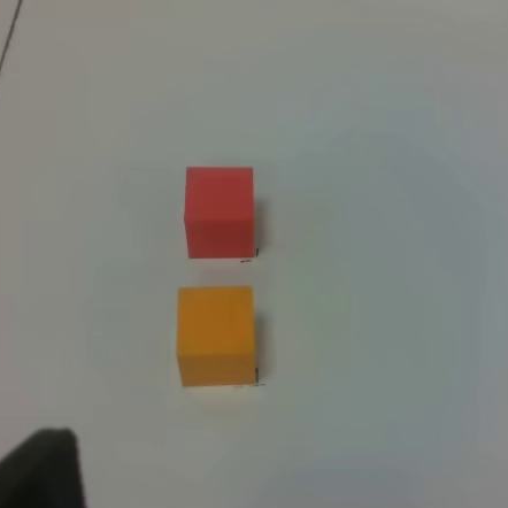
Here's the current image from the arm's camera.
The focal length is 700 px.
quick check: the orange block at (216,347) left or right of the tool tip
Left for the orange block at (216,347).
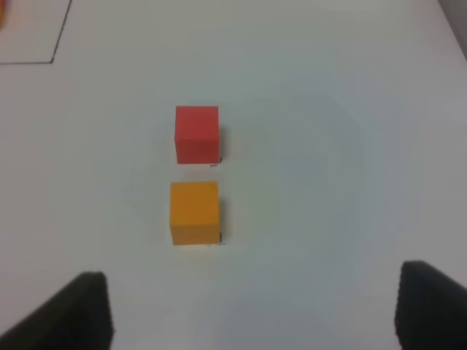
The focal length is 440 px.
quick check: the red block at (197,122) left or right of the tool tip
Left for the red block at (197,122).
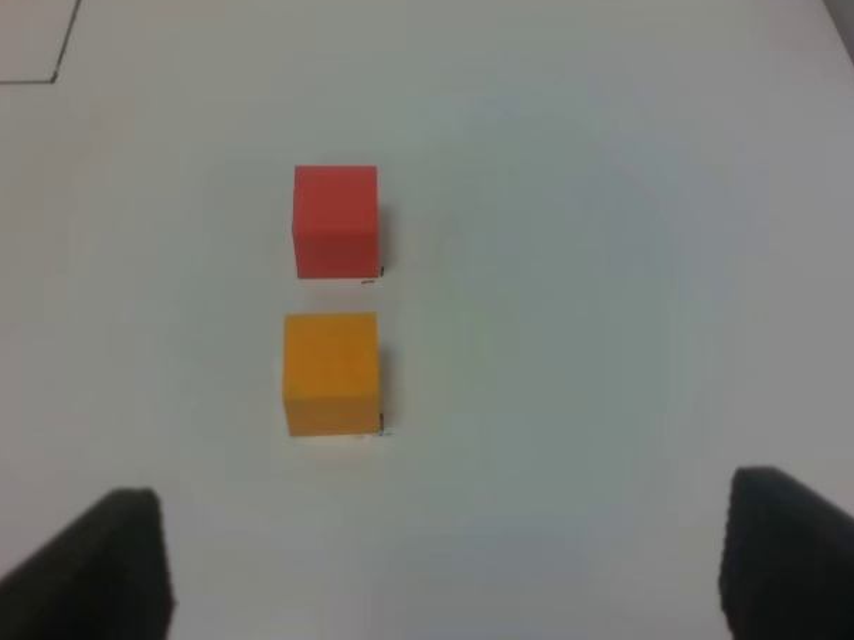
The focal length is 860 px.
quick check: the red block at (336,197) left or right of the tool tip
Left for the red block at (336,197).
